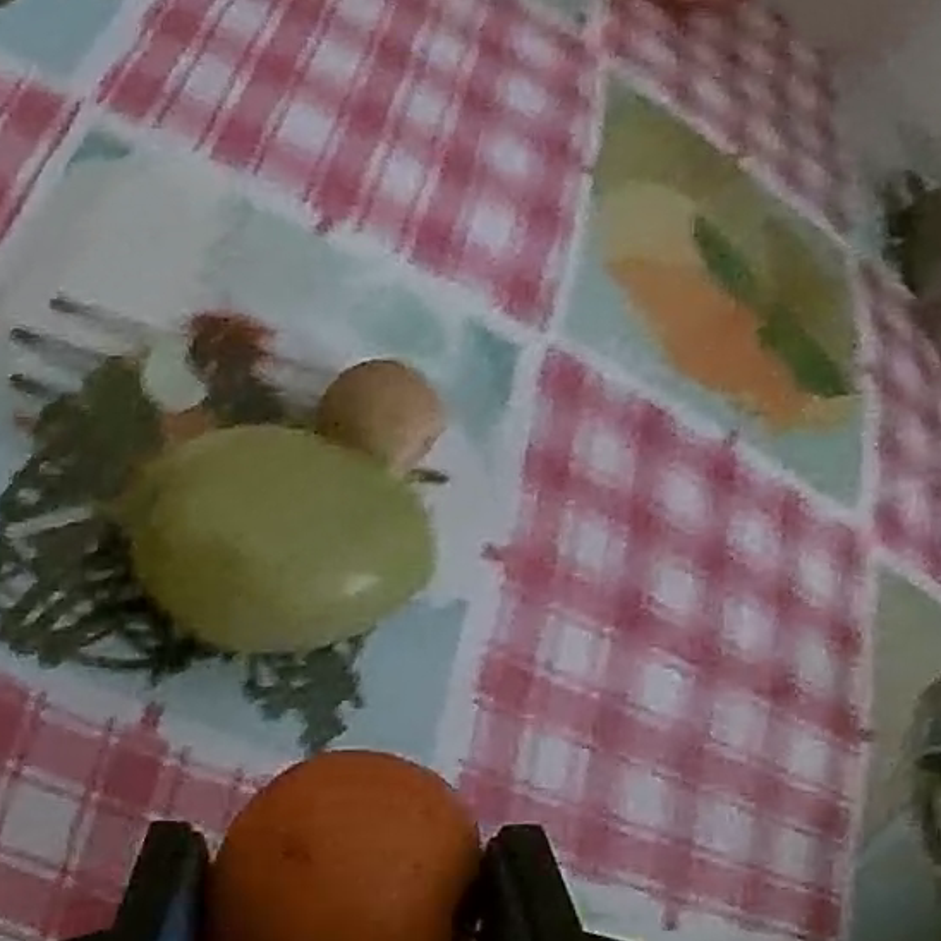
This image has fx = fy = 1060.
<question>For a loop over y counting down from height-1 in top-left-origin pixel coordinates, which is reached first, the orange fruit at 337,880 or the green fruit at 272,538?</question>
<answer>The orange fruit</answer>
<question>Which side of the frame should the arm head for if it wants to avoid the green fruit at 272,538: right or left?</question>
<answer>Right</answer>
